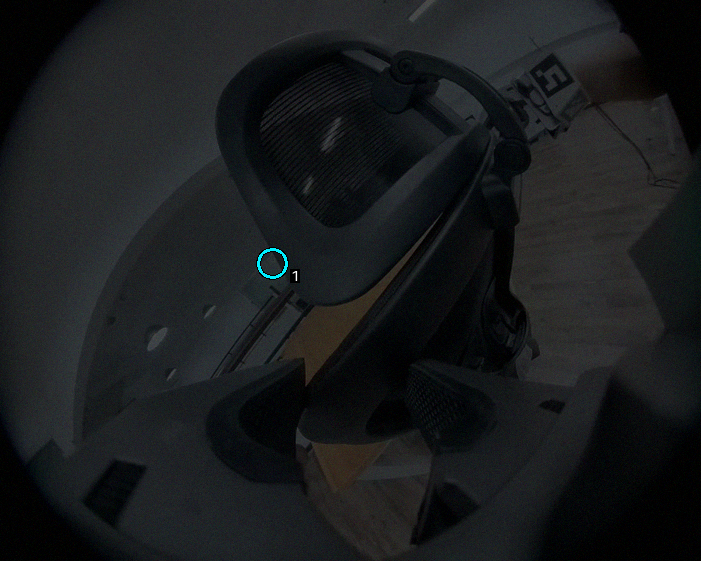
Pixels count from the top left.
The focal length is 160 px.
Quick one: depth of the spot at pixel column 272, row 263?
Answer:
about 6.91 meters
